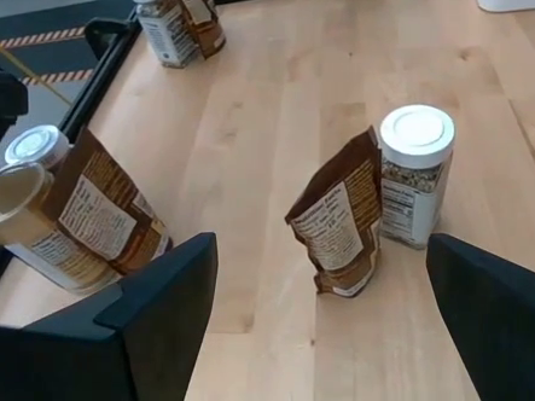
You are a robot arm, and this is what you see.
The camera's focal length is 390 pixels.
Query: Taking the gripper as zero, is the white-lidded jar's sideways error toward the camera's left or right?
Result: right
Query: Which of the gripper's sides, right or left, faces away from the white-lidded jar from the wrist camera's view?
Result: left
